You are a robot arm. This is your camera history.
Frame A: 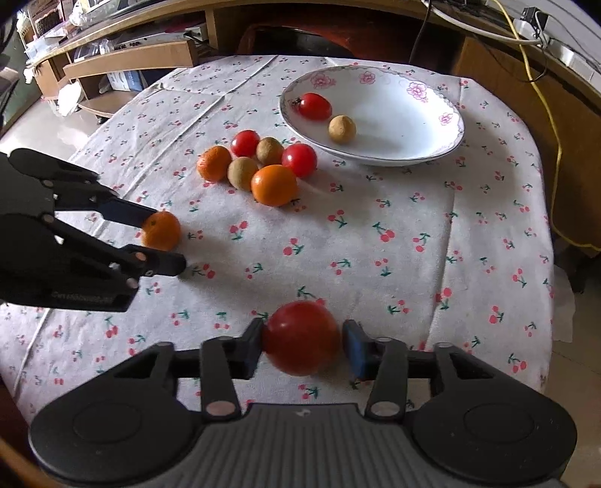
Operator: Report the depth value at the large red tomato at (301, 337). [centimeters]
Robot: about 11.8cm
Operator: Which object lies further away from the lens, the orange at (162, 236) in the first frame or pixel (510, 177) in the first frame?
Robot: pixel (510, 177) in the first frame
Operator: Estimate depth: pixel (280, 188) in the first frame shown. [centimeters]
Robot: about 19.4cm
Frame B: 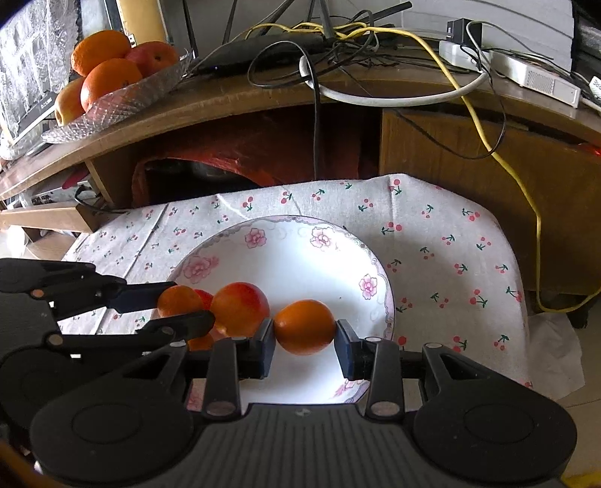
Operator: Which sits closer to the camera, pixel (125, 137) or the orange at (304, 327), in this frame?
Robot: the orange at (304, 327)
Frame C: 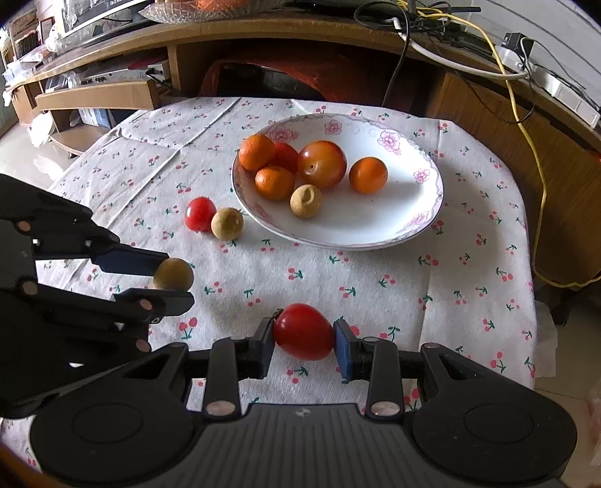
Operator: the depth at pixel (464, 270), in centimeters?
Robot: about 20.2cm
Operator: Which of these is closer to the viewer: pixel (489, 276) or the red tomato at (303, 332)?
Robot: the red tomato at (303, 332)
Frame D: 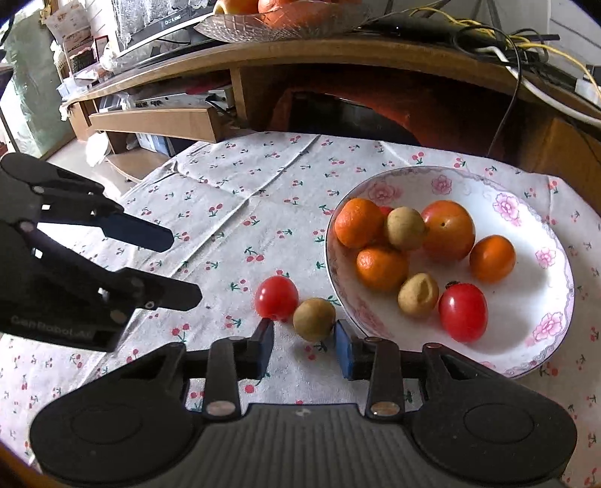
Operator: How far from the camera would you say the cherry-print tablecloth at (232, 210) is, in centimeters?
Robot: about 25.2cm
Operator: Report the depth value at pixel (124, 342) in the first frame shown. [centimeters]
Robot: about 16.6cm
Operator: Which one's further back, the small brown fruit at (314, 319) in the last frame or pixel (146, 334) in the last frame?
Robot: pixel (146, 334) in the last frame
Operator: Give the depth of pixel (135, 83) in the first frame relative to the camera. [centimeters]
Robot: about 57.5cm
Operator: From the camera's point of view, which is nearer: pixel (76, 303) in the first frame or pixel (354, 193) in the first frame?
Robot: pixel (76, 303) in the first frame
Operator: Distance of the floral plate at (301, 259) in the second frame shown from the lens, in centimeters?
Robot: about 23.1cm
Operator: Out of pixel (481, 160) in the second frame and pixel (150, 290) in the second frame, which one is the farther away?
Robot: pixel (481, 160) in the second frame
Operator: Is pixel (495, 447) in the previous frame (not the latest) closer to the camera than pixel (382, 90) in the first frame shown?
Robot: yes
